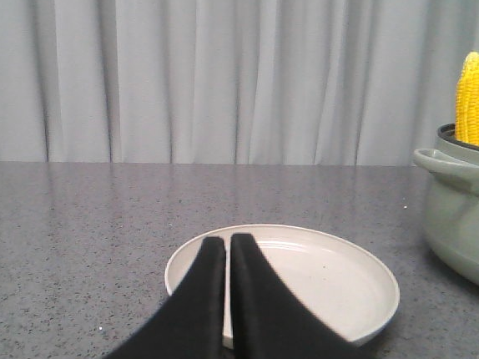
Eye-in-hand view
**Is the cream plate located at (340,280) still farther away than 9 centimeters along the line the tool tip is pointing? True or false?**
true

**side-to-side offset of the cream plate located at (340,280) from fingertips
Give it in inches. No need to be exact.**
right: 4 inches

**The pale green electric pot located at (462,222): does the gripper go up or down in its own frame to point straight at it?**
down

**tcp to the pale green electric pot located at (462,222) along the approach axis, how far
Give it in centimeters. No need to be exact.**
22 centimeters

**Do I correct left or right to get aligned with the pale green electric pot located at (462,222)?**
right

